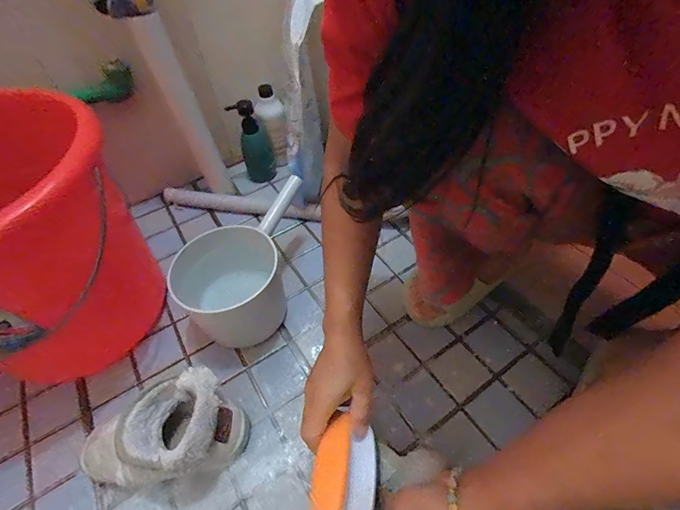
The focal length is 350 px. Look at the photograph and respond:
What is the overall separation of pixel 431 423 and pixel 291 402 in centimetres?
19.8

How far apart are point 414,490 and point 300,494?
169mm

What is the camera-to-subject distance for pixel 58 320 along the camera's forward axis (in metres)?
0.412

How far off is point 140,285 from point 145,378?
0.162m

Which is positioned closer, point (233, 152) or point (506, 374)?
point (506, 374)

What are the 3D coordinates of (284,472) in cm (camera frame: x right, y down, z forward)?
(-7.1, 28.0, 44.6)

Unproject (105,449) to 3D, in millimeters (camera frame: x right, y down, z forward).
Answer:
(-293, 242, 433)

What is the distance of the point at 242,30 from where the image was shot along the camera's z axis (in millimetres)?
827

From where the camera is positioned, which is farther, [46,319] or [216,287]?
[216,287]

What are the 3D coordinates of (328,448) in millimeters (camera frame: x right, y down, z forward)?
(-12, 194, 349)

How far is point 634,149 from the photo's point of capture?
0.675 feet

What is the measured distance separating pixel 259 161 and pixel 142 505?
2.061 feet

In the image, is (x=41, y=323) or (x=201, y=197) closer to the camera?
(x=41, y=323)

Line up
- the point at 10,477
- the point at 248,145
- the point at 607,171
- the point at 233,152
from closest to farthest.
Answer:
1. the point at 607,171
2. the point at 10,477
3. the point at 248,145
4. the point at 233,152

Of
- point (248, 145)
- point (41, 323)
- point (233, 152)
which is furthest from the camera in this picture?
point (233, 152)

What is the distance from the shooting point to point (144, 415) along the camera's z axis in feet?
1.354

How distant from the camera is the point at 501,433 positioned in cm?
45.6

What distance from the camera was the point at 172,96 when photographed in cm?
70.0

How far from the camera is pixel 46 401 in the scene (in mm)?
533

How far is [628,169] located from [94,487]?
635mm

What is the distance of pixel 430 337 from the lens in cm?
55.2

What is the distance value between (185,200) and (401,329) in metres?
0.536

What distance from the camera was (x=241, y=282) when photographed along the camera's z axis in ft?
1.949
